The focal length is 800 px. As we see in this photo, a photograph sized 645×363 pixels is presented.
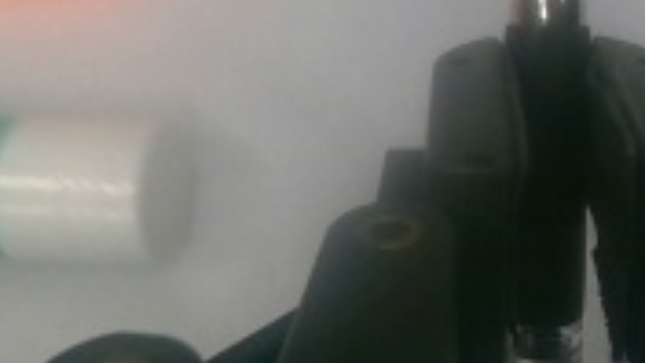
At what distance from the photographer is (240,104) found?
168 millimetres

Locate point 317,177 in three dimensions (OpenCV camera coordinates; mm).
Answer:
(0, -1, 163)

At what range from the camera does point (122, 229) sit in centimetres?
14.5

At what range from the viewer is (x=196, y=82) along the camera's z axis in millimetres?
171

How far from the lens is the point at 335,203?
0.161 meters

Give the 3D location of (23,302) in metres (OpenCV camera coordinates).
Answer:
(-0.055, 0.022, 0.170)

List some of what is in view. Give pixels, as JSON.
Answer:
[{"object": "pen", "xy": [547, 38]}]

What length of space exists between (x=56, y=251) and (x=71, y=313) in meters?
0.022

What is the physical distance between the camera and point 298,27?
168 mm

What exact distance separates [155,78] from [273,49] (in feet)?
0.081

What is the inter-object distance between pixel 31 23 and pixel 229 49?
4.3 cm

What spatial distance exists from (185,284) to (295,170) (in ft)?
0.097

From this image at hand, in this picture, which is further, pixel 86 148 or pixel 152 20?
pixel 152 20

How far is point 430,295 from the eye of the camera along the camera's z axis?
0.065 metres

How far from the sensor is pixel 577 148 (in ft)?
0.315

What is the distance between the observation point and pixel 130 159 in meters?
0.144

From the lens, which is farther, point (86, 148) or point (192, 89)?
point (192, 89)
